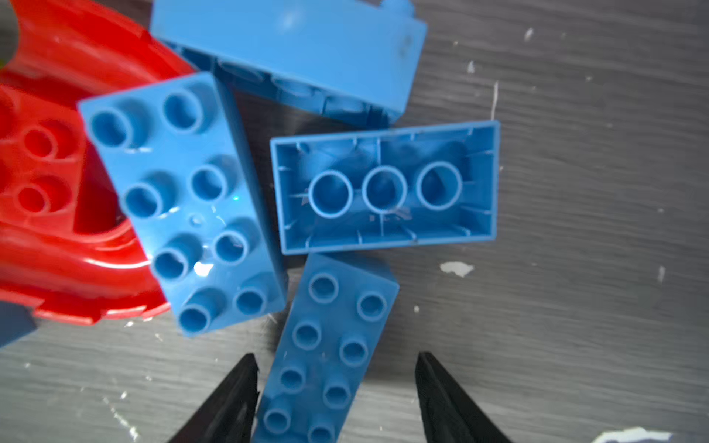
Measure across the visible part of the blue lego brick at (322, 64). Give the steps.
Physical size ≈ 6.2 cm
Edges: (192, 64), (417, 64)
Apparent size = 417 - 192 = 225 px
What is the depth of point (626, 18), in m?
0.084
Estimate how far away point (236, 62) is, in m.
0.061
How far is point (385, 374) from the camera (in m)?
0.107
